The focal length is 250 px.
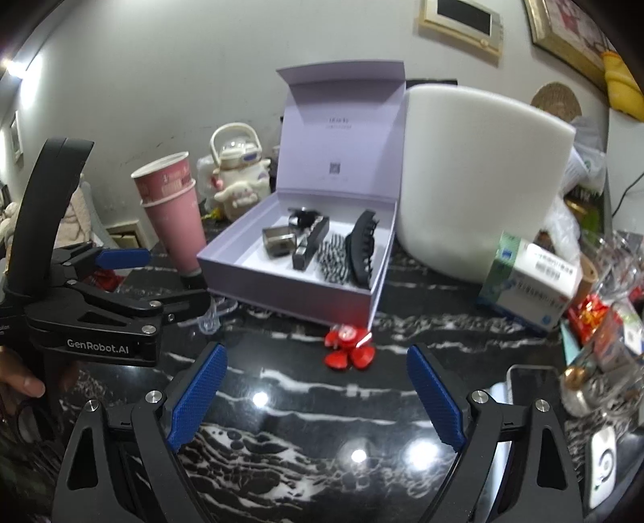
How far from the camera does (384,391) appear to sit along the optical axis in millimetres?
203

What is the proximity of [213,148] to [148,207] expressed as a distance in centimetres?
17.7

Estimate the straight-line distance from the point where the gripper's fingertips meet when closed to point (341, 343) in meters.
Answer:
0.10

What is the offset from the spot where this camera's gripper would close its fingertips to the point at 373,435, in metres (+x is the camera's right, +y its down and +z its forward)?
(0.046, 0.097, 0.042)

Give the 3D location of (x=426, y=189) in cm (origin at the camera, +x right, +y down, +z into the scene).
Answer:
(14.7, -11.5, 29.8)

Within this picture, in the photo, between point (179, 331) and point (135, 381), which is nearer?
point (135, 381)

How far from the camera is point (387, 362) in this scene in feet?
0.74

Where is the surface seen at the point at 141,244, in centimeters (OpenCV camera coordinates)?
(-76.1, -13.0, 87.3)

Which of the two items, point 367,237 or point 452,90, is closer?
point 452,90

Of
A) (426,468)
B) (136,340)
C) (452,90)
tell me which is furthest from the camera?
(452,90)

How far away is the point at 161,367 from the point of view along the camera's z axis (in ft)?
0.75

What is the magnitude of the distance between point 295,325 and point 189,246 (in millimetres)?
193

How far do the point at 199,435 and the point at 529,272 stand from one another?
0.37 metres

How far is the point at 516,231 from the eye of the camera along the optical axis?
222 mm

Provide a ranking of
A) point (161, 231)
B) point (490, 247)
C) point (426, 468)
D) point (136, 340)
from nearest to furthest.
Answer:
1. point (136, 340)
2. point (426, 468)
3. point (490, 247)
4. point (161, 231)

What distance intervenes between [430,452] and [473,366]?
0.337 ft

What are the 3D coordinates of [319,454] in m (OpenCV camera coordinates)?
(0.002, 0.145, 0.162)

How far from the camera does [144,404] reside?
60mm

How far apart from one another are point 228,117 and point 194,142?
5.49 inches

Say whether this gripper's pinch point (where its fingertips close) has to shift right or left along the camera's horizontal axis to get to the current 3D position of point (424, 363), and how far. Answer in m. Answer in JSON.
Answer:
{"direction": "right", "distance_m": 0.044}

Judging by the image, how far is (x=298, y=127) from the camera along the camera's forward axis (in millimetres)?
396

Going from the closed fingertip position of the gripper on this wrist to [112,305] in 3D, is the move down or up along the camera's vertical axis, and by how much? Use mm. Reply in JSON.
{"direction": "up", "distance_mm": 20}

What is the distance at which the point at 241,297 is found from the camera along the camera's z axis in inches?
11.94

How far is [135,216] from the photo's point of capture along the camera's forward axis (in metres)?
0.81

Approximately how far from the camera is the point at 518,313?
0.756 feet

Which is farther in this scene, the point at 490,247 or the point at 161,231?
the point at 161,231

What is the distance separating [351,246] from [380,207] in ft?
0.41
